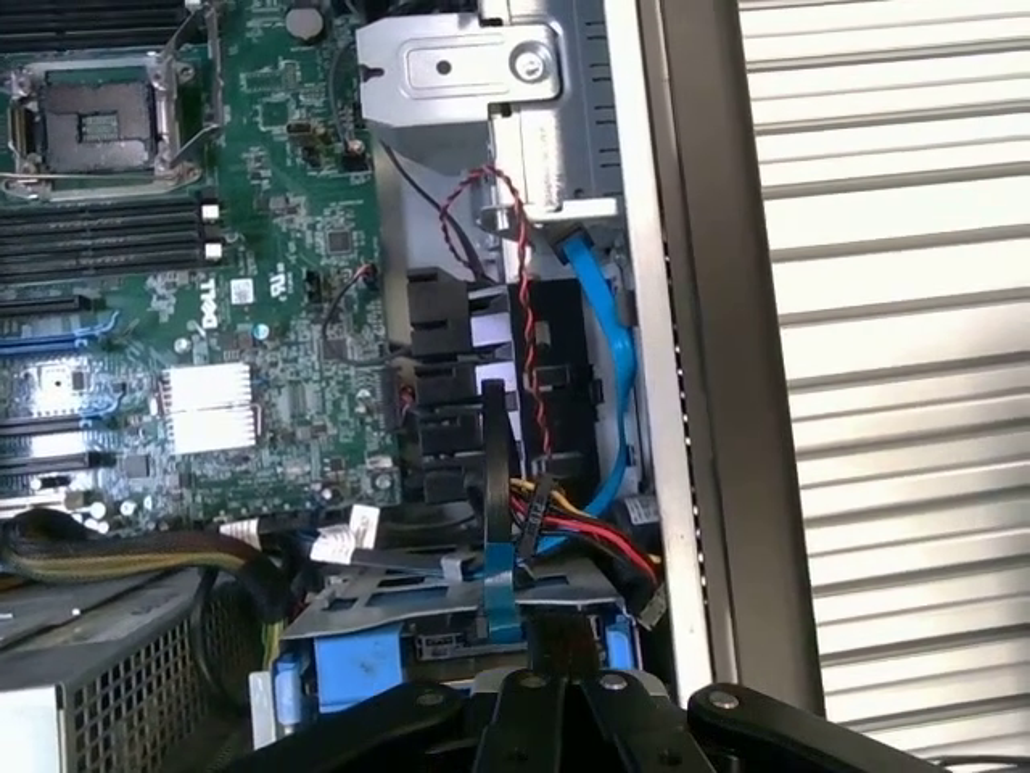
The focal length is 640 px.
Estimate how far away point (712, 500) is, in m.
0.195
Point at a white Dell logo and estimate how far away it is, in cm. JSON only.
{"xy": [210, 290], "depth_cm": 34.0}
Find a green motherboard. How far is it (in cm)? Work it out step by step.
Location: (190, 377)
Edges: (165, 53), (201, 518)
Span in pixels = sqrt((201 - 165)^2 + (518 - 53)^2) = 466 px
Actual span ≈ 25.0 cm
Distance = focal length * actual span / span in pixels = 640 * 25.0 / 466 = 34.3 cm
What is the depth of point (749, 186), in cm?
20.1
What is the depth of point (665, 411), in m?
0.195
